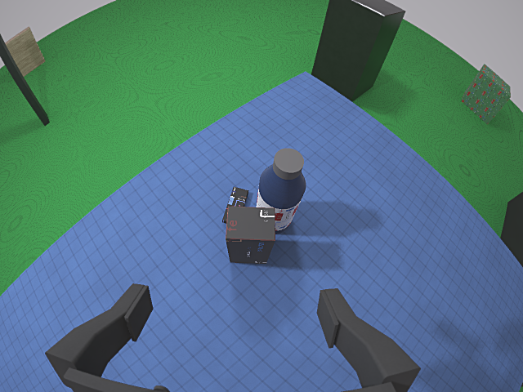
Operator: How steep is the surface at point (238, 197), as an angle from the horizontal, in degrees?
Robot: 0 degrees
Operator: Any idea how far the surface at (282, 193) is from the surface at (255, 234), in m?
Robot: 0.052 m
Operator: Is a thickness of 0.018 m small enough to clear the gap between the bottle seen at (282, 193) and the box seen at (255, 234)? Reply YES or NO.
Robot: NO
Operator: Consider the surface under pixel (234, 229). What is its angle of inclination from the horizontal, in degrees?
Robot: 0 degrees
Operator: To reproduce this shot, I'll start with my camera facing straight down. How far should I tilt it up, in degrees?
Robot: 28 degrees
